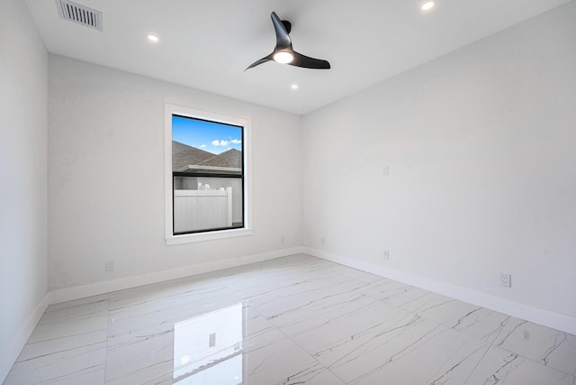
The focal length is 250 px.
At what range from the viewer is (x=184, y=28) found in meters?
2.34

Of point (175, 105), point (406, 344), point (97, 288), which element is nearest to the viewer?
point (406, 344)

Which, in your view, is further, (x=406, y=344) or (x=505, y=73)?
(x=505, y=73)

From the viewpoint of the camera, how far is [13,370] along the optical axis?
1680 millimetres

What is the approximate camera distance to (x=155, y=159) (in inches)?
131

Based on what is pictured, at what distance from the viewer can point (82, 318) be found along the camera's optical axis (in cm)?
237

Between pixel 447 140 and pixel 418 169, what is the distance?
0.45 m

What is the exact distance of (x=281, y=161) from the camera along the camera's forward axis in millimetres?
4613

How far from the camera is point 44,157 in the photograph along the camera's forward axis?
2.57 m

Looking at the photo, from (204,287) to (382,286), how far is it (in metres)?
2.24

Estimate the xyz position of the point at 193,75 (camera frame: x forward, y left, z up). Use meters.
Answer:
(3.24, 1.23, 1.53)

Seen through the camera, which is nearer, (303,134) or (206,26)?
(206,26)

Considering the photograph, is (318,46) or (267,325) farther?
(318,46)

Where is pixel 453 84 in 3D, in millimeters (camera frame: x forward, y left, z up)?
(2773, -1843, 1205)

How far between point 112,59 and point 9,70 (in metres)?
1.30

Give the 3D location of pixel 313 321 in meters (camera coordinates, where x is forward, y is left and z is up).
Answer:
(2.30, -0.24, -1.19)

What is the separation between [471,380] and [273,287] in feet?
6.73

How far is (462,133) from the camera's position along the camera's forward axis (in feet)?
8.89

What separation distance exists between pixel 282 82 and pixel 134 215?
2.63 m

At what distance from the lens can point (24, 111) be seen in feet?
6.67

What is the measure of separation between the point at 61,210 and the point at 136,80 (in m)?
1.78

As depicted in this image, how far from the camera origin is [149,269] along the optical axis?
128 inches

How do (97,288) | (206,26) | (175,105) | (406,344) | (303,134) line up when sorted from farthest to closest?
(303,134) > (175,105) > (97,288) > (206,26) > (406,344)
